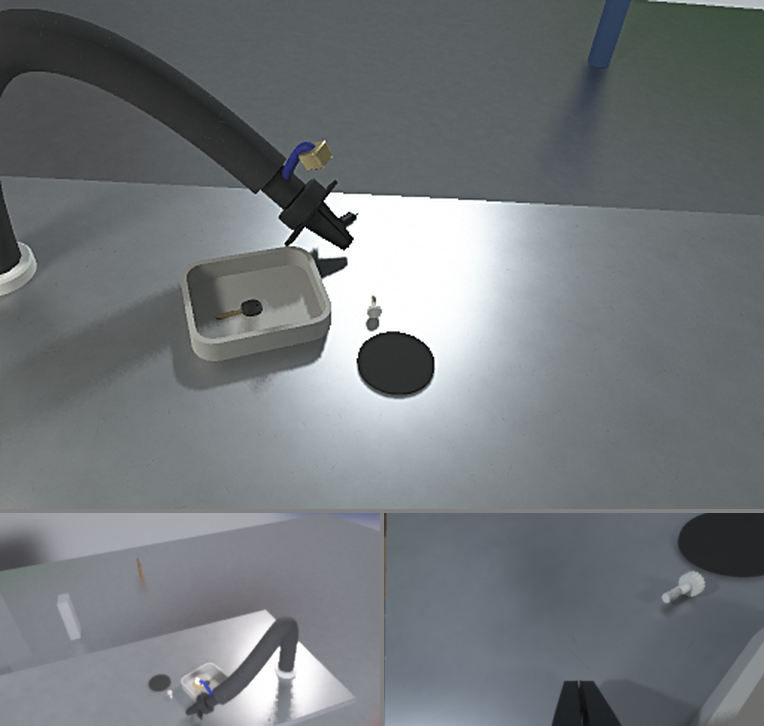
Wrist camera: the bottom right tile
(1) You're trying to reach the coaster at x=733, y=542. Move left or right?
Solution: Right
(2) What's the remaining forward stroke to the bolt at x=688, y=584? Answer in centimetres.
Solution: 5.7 cm
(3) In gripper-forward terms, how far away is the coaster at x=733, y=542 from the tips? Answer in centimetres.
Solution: 9.9 cm
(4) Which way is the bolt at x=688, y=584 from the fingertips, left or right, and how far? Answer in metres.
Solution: Right by 0.088 m
